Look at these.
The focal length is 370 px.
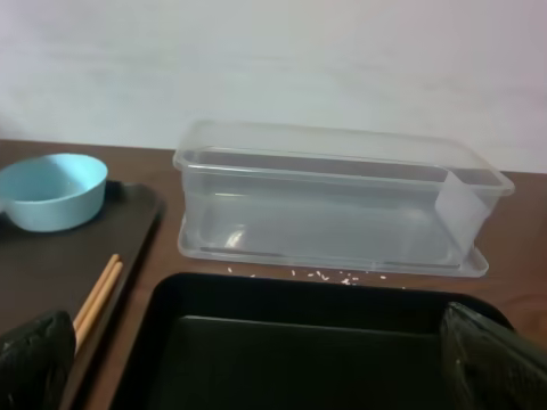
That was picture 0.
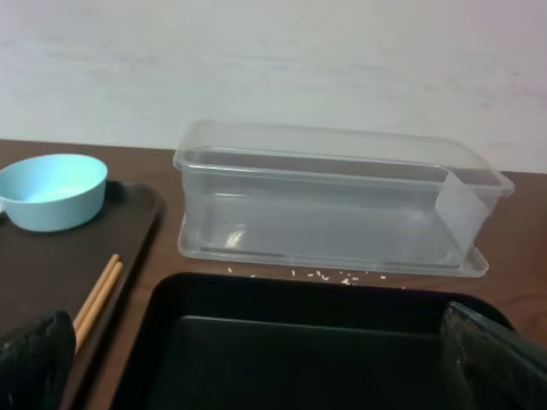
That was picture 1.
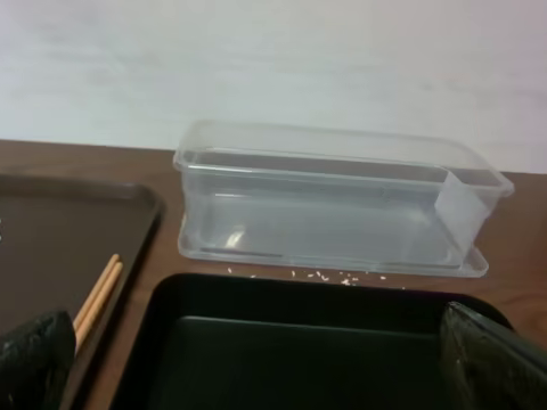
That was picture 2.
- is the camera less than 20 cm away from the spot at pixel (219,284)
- nope
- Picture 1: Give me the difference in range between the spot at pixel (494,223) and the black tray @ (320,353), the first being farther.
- The distance from the camera to the spot at pixel (494,223) minus the distance to the black tray @ (320,353) comes out to 20.6 cm.
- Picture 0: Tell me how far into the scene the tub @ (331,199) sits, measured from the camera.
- In camera coordinates, the tub @ (331,199) has a depth of 37.8 cm.
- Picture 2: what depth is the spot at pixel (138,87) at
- The spot at pixel (138,87) is at a depth of 55.7 cm.
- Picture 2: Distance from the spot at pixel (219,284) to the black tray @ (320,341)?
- The direct distance between the black tray @ (320,341) and the spot at pixel (219,284) works out to 9.4 cm.
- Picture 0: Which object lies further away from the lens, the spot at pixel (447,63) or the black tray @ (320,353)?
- Checking the spot at pixel (447,63) against the black tray @ (320,353), the farther from the camera turns out to be the spot at pixel (447,63).
